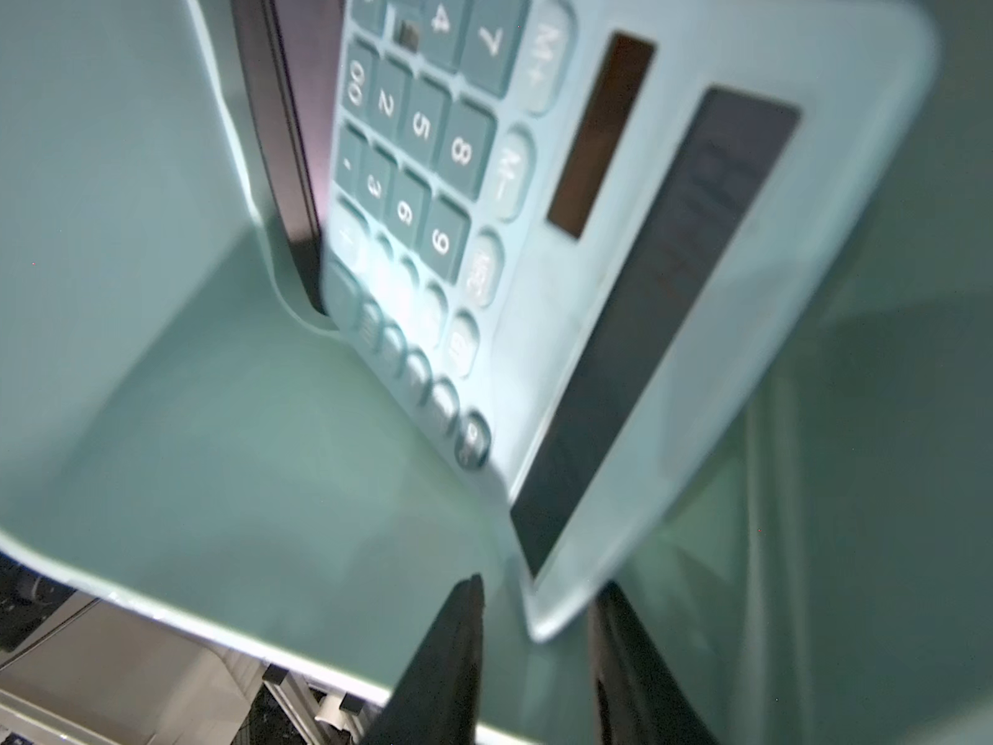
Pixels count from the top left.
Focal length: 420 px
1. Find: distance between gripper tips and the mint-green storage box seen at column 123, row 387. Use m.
0.14 m
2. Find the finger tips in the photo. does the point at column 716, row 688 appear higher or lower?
lower
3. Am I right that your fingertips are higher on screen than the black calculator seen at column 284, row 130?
no
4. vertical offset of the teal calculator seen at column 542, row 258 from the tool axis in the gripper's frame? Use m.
0.07 m up
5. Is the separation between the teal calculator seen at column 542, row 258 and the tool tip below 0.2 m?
yes
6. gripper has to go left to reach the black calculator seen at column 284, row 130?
yes
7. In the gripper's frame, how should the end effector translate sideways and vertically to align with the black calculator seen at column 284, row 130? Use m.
0.09 m left, 0.09 m up
